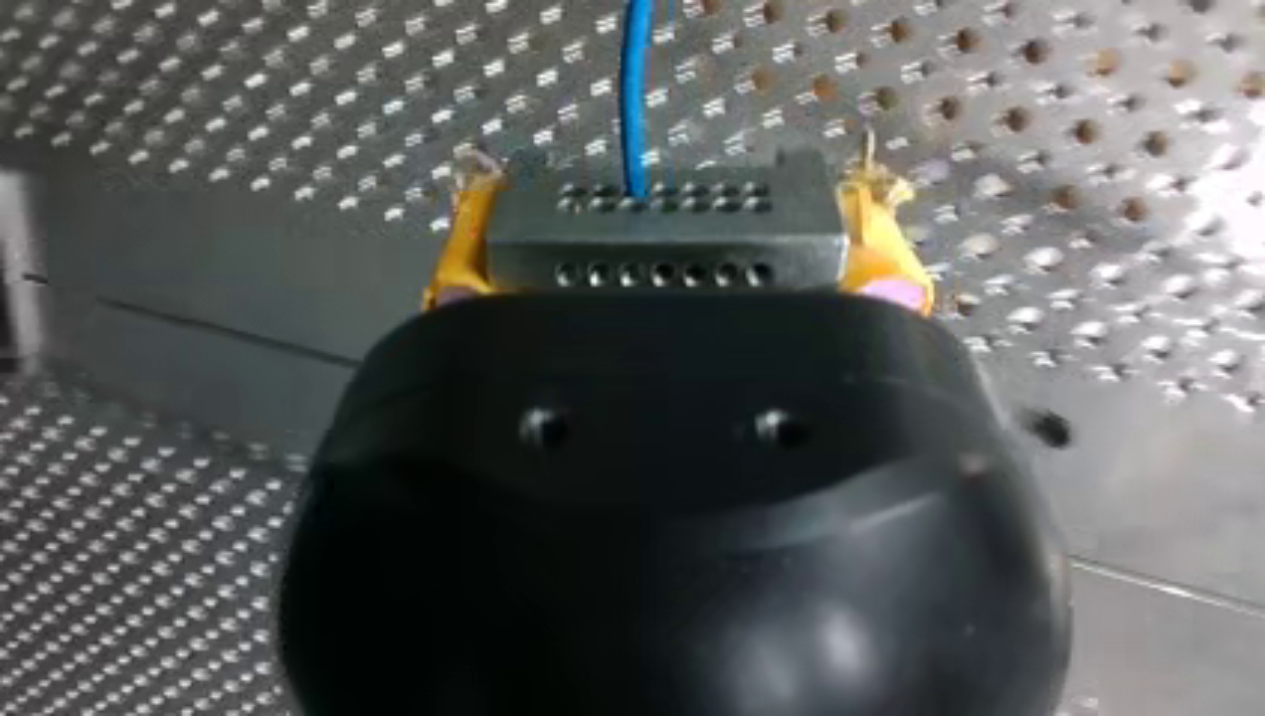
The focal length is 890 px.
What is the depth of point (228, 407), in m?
0.408
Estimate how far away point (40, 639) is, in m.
0.510
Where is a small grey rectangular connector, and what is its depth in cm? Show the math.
Pixel: (732, 228)
Endpoints: (490, 219), (839, 219)
Size in the image = 839 - 490 = 349 px
Physical size ≈ 4.8 cm
Depth = focal length × physical size / size in the image = 890 × 4.8 / 349 = 12.2 cm
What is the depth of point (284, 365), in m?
0.390
